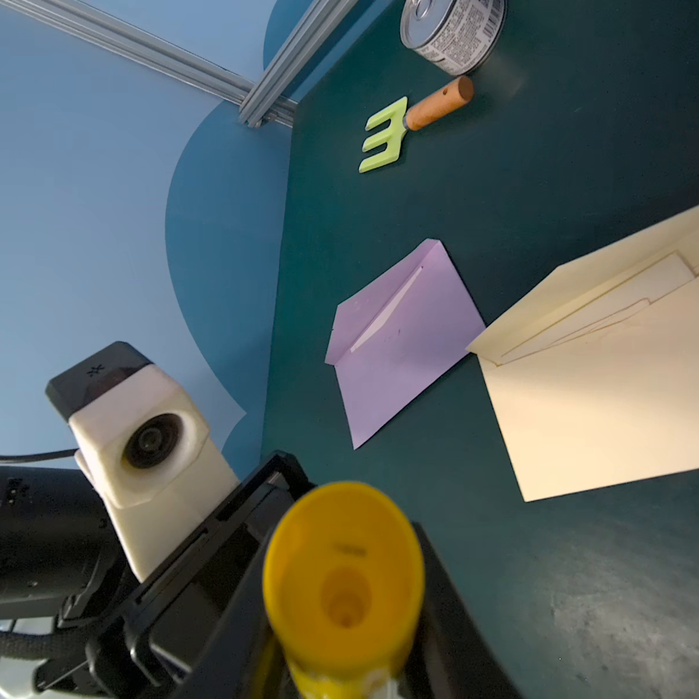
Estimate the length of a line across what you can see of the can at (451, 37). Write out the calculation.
Physical span ≈ 8.9 cm
Opposite edges: (401, 37), (498, 37)
Span in the image = 498 - 401 = 97 px
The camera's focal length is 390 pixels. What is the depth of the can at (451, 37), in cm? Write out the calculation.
Distance from the camera = focal length · physical span / span in the image = 390 · 8.9 / 97 = 35.8 cm
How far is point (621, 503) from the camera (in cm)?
24.0
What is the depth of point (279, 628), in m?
0.067
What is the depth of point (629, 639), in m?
0.229
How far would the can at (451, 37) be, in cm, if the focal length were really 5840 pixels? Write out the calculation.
Distance from the camera = focal length · physical span / span in the image = 5840 · 8.9 / 97 = 535.8 cm
